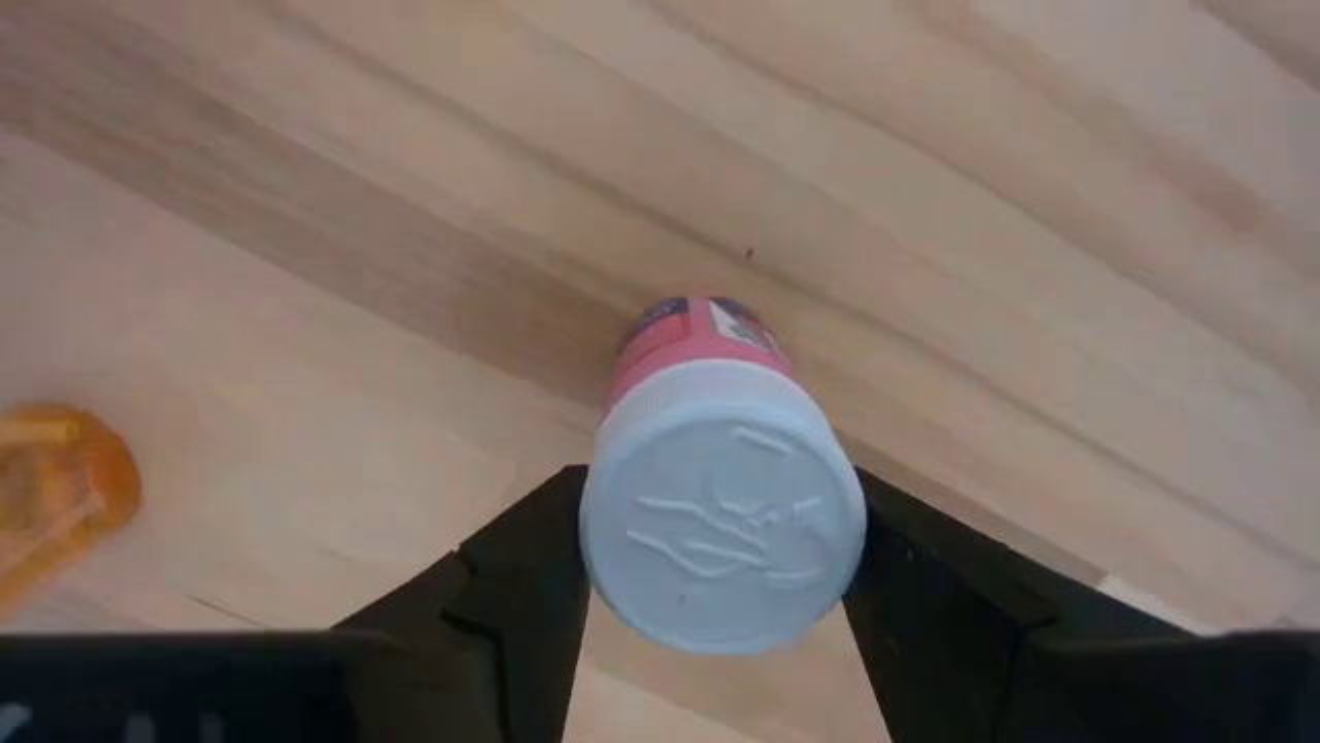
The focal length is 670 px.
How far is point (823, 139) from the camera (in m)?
0.152
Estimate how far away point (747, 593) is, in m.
0.089
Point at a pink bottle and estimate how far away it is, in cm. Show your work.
Pixel: (718, 475)
Opposite edges: (595, 449), (864, 512)
Apparent size = sqrt((864 - 595)^2 + (512 - 449)^2) = 276 px
Real size ≈ 3.6 cm
Depth = focal length * real size / apparent size = 670 * 3.6 / 276 = 8.7 cm
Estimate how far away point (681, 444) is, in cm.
8.6
